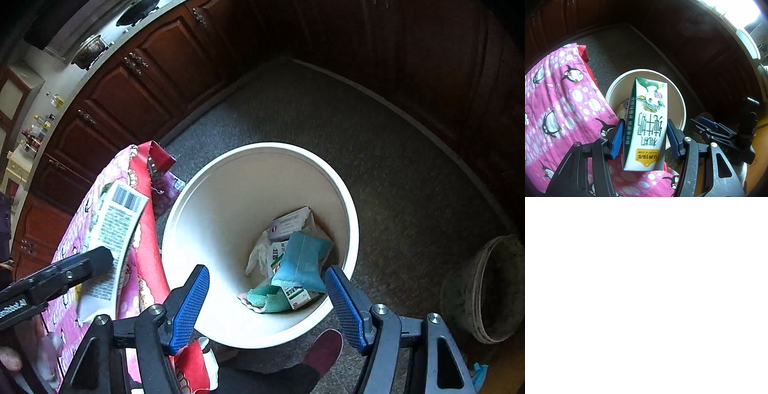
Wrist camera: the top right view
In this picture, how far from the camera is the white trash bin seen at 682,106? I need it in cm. That's 32.1 centimetres.
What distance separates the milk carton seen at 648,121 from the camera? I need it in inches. That's 4.0 inches.
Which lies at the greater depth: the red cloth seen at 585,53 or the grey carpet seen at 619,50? Probably the grey carpet.
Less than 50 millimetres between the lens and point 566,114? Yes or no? no
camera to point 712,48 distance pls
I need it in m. 0.536 metres from the camera.
